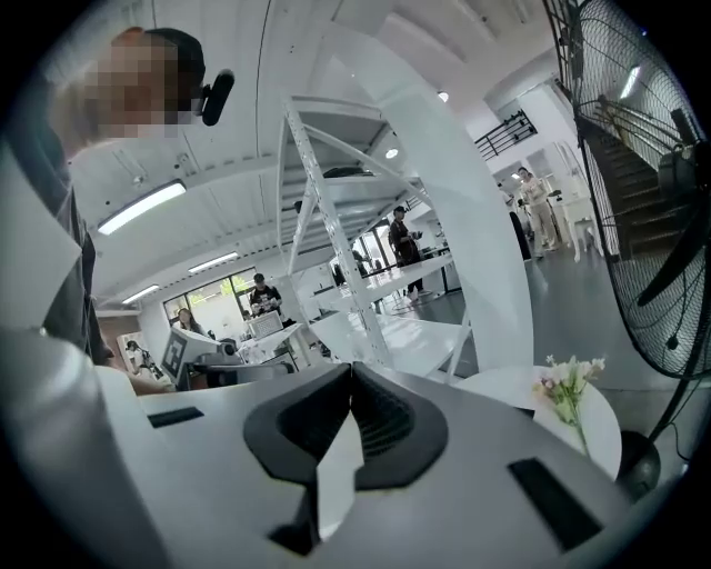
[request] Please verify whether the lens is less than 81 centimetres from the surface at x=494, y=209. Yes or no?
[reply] Yes
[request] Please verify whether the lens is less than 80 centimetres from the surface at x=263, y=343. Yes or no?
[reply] No
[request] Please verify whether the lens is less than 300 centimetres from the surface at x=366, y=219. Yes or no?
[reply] Yes
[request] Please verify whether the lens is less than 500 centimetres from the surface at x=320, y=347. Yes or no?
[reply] Yes
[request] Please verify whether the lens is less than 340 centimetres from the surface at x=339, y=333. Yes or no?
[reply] Yes
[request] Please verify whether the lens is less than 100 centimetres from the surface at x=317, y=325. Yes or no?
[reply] No
